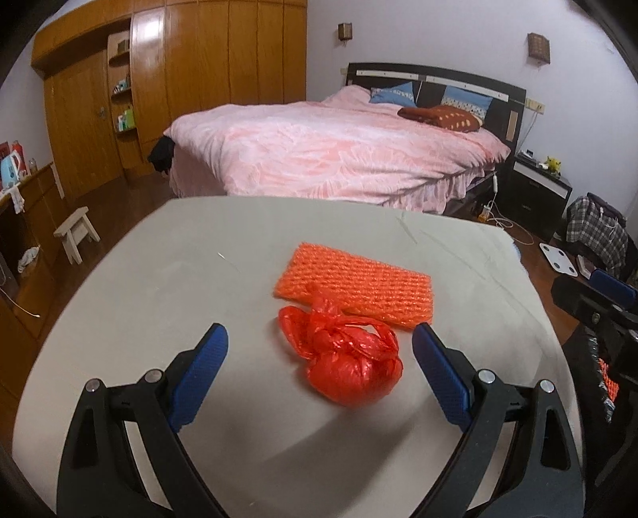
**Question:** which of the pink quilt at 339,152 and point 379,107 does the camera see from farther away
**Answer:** It would be point 379,107.

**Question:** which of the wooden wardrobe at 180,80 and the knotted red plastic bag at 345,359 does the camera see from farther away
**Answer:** It would be the wooden wardrobe.

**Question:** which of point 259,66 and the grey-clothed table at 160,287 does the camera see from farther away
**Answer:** It would be point 259,66.

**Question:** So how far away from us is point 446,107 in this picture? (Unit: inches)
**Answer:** Estimated at 53.5 in.

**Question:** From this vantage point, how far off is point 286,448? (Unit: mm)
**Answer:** That's 113 mm.

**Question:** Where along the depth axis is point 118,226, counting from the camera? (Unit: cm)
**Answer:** I'd estimate 133.1 cm.

